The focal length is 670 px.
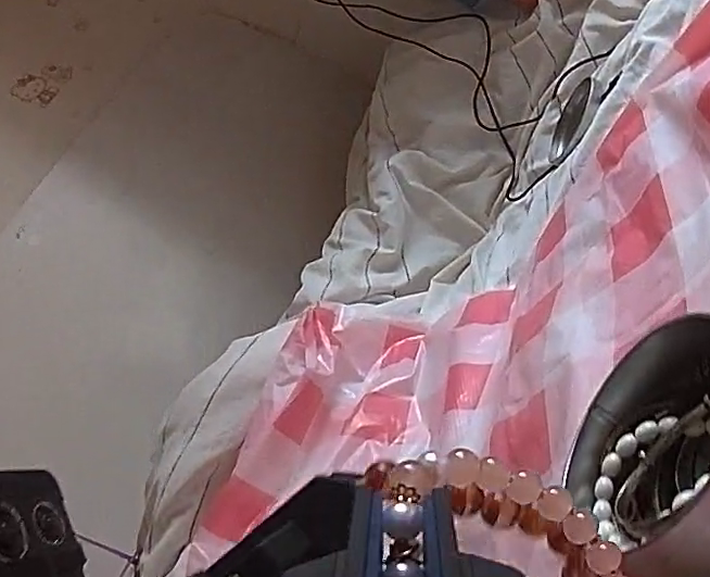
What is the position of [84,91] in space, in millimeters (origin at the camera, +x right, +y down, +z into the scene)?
(-530, -390, 1193)

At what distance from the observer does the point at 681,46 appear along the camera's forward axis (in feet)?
1.317

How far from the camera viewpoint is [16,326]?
0.930 m

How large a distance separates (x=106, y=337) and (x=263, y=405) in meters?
0.444

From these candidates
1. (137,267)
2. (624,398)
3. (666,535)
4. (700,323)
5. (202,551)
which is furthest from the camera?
(137,267)

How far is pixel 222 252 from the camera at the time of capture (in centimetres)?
109.5

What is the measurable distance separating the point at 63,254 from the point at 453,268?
0.625 metres

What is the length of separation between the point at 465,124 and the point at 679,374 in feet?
2.317

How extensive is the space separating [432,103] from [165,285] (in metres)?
0.497

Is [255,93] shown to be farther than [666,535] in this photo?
Yes

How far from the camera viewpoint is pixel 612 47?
2.163ft

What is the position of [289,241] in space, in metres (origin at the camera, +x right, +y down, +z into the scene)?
(-0.112, -0.080, 1.138)

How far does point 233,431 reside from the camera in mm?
639

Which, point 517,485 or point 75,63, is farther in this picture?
point 75,63

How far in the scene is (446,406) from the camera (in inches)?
21.35

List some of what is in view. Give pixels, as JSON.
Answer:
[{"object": "pale pink bead bracelet", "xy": [560, 523]}]

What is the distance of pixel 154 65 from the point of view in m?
1.269

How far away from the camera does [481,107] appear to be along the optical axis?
0.893m
